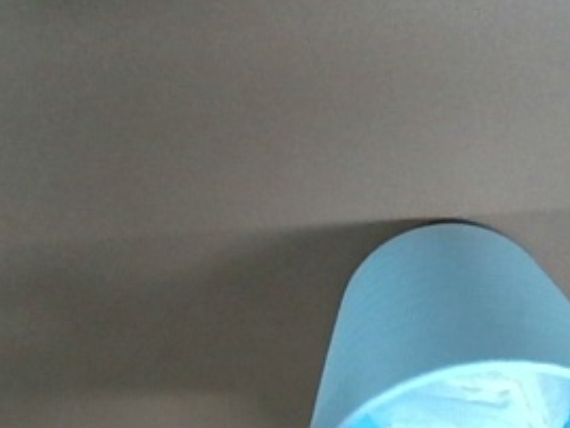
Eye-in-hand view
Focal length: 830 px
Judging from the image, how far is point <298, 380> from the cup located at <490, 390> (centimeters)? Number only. 5.8
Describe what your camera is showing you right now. I see a plain grey-brown surface with a light blue, cup-like cylinder at the lower right, running off the edge of the picture. Its bright, open-looking end is toward the bottom, and a soft shadow spreads to its left.
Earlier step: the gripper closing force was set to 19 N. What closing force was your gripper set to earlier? It was set to 19 N.
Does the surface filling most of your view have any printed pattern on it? No, it looks plain grey-brown, with only shading and a shadow across it.
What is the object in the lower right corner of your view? A light blue cup-like cylinder
